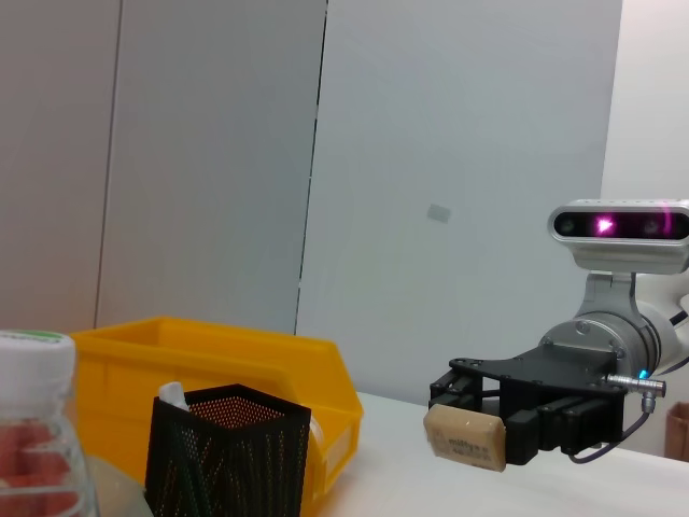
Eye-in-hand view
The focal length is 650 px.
How far does the camera sit from point (x=671, y=140)? Tell me briefly.
2333 mm, roughly.
Any idea how far point (x=573, y=93) is from point (x=19, y=131)? Tell me briefly.
Around 650 mm.
Now find how far point (x=177, y=475) is from point (x=616, y=138). Tell me briefly.
Estimated: 2391 mm.
Is point (x=177, y=475) more than 240 mm from where the picture was taken?
yes
Which one is deeper in the image, point (x=19, y=131) or point (x=616, y=138)? Tell me briefly.
Point (x=616, y=138) is farther.
Could you estimate how far point (x=538, y=203) is from the camera? Tell me briefly.
The depth is 863 mm.
Judge whether point (x=311, y=80) lies more than 400 mm away from the camera.
yes
